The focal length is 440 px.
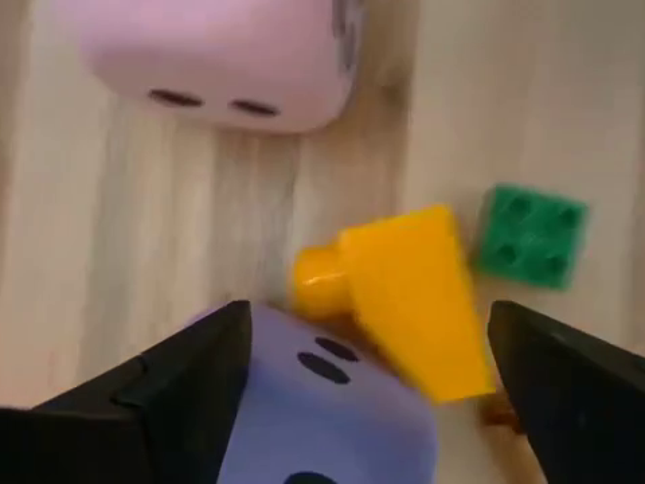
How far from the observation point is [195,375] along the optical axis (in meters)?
0.07

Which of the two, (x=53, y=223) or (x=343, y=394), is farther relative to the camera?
(x=53, y=223)

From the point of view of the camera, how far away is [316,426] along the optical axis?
0.10 m

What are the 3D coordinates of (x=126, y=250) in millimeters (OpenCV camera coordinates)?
(-83, 4, 187)

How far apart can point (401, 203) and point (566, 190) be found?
64 millimetres

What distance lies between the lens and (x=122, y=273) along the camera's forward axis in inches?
7.35

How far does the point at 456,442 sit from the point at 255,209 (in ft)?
0.40

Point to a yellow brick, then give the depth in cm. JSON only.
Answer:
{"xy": [409, 316], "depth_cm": 14.0}

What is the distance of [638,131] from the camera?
0.529ft

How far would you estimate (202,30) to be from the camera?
0.343 feet

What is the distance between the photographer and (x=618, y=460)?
0.06m

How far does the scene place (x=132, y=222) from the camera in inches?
7.36

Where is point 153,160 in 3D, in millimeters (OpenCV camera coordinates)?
(-71, -34, 187)

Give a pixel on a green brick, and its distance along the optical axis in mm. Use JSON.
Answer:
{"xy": [532, 235], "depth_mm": 145}

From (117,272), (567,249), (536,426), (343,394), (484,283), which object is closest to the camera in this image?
(536,426)

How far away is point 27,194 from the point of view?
0.19 m

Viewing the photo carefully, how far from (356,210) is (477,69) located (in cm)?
7.4

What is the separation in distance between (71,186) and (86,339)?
0.07 metres

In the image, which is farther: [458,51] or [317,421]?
[458,51]

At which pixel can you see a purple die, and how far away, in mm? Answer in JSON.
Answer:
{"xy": [323, 402], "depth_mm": 99}
